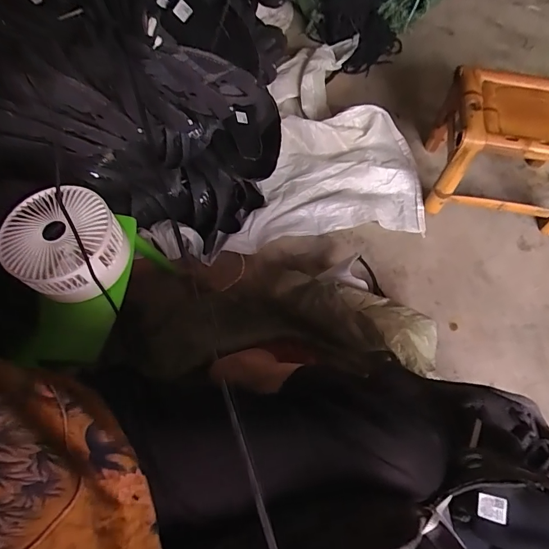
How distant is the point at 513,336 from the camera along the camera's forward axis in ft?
2.979

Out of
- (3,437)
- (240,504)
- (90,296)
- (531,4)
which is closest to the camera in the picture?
(3,437)

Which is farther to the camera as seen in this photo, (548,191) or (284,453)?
(548,191)

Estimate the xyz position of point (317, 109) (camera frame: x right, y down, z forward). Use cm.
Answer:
(13.9, -53.6, 128.3)

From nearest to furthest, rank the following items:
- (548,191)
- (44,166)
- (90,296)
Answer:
(90,296) → (44,166) → (548,191)

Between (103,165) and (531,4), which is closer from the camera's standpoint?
(103,165)

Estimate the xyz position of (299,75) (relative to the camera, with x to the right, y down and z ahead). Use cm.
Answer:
(7.9, -63.8, 126.1)

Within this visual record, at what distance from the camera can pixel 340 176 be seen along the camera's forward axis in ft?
3.595

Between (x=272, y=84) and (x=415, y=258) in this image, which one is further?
(x=272, y=84)

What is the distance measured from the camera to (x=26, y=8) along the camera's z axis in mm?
680

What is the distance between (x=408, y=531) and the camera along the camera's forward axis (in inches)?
11.86

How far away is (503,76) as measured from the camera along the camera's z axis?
40.61 inches

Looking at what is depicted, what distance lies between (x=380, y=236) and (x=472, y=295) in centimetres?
26.4

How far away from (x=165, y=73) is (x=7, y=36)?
27.7 cm

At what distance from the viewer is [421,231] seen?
3.484 ft

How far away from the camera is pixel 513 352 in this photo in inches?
34.90

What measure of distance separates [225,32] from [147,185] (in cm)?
34.4

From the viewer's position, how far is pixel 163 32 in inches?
29.42

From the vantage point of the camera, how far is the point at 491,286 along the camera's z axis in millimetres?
967

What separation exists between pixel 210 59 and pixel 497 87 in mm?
729

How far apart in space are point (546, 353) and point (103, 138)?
1038 mm

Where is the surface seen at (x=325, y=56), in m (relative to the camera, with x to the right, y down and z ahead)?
(0.170, -0.730, 1.321)

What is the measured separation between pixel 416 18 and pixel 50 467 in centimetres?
186.5
